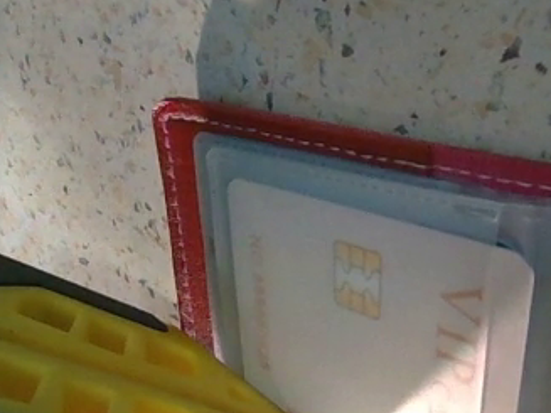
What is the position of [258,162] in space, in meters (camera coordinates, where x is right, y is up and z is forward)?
(-0.003, 0.007, 0.109)

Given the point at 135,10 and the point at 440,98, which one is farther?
the point at 135,10

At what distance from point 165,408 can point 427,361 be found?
4.2cm

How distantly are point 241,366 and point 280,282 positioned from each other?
0.026m

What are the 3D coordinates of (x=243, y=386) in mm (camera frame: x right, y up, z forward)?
(-6, -35, 125)

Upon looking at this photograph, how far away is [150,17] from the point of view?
0.425 feet

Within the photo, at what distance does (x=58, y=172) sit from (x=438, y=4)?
118mm

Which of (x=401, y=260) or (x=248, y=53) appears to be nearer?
(x=401, y=260)

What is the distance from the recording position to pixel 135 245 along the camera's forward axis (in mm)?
160

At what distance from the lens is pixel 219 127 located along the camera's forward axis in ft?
0.393

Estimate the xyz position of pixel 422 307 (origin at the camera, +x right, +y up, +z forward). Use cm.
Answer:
(2.1, -1.4, 9.2)

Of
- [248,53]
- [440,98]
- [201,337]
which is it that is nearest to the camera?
[440,98]

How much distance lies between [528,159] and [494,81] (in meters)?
0.011

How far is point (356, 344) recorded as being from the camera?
10.4cm

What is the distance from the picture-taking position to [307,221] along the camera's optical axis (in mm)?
104

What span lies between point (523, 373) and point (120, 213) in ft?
0.342

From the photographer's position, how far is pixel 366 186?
0.309 feet

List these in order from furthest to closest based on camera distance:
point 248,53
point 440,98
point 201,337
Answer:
point 201,337, point 248,53, point 440,98

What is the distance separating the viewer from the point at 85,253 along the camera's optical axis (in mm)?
179

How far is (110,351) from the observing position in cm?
12.5

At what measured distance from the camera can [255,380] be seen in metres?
0.126

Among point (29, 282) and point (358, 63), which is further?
point (29, 282)
